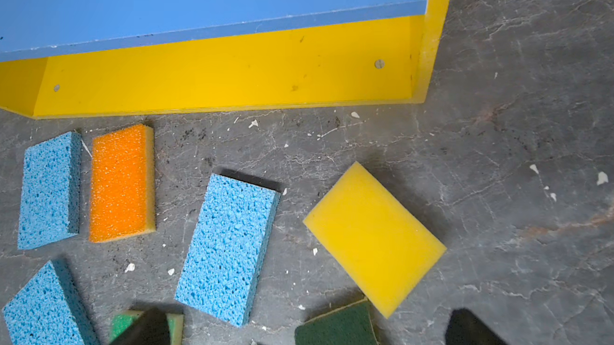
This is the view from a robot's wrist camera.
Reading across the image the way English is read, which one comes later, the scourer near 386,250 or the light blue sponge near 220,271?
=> the scourer
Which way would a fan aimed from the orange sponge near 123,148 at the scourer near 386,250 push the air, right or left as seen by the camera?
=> right
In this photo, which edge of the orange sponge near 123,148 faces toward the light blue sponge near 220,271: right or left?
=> right
